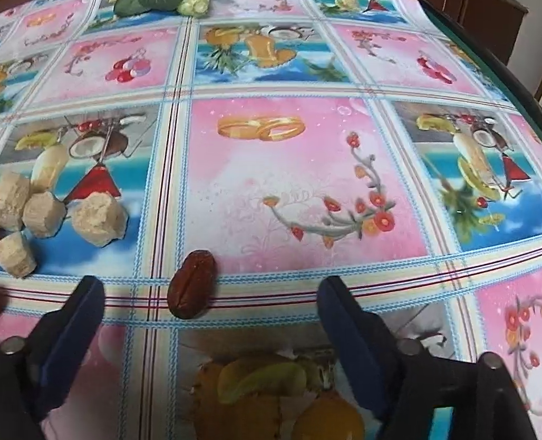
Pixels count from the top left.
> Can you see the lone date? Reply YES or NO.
YES
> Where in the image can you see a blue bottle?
I can't answer that: there isn't a blue bottle in the photo.
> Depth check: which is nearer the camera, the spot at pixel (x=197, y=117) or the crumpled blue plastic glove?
No crumpled blue plastic glove in view, so I can't say.
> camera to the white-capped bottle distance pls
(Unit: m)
I don't see any white-capped bottle in this image.
